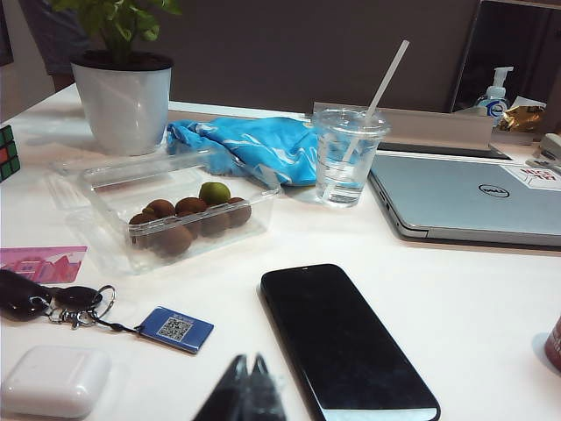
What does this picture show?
A white desk holds a variety of everyday items, including electronics, a potted plant, keys, a drink and some small round fruit.
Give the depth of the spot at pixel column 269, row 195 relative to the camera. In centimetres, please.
The distance from the camera to the spot at pixel column 269, row 195 is 41 centimeters.
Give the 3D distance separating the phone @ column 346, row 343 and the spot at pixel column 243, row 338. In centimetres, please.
The Euclidean distance from the phone @ column 346, row 343 to the spot at pixel column 243, row 338 measures 8 centimeters.
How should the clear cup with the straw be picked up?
Grip it gently around the sides and keep it upright so nothing spills.
